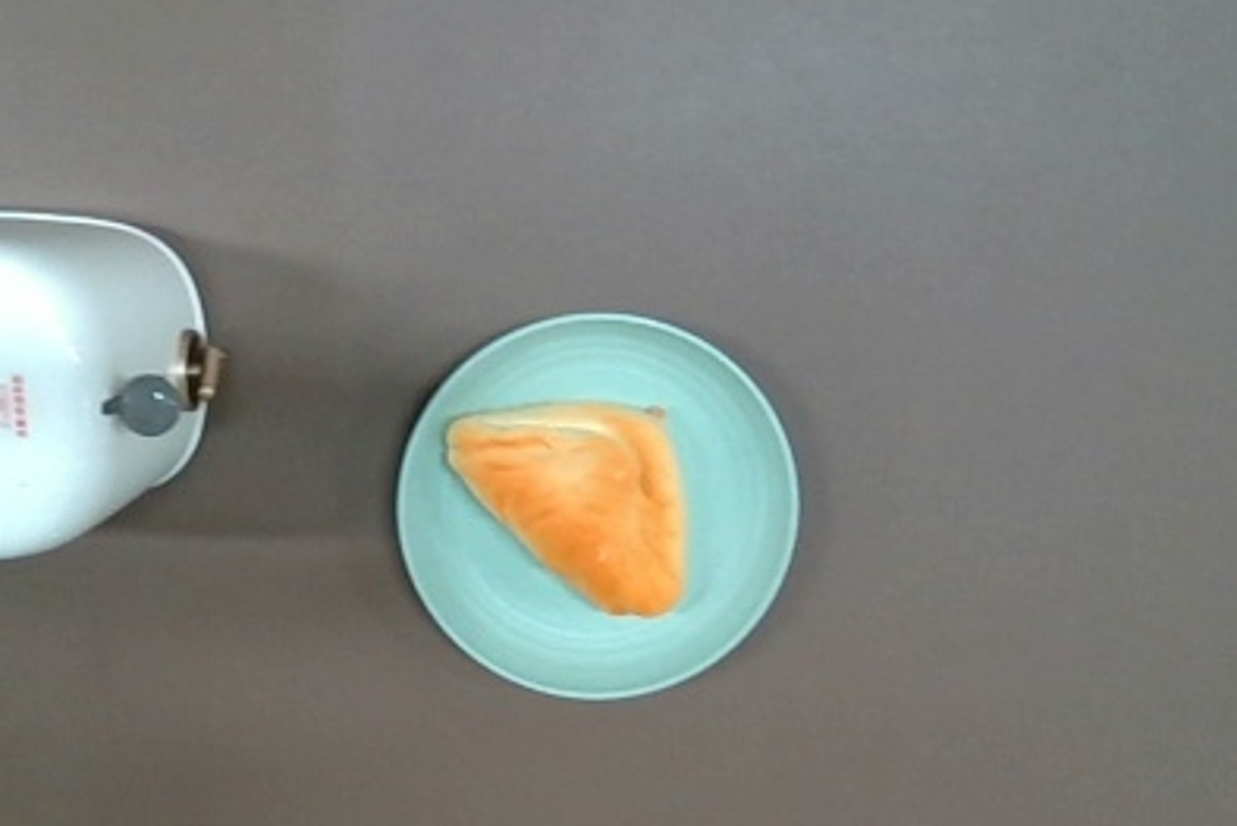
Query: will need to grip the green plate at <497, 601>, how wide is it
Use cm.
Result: That'd be about 19.8 centimeters.
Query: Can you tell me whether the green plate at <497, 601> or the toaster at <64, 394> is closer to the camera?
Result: The toaster is nearer the lens.
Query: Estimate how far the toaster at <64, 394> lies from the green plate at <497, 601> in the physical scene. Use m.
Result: That's roughly 0.255 meters.
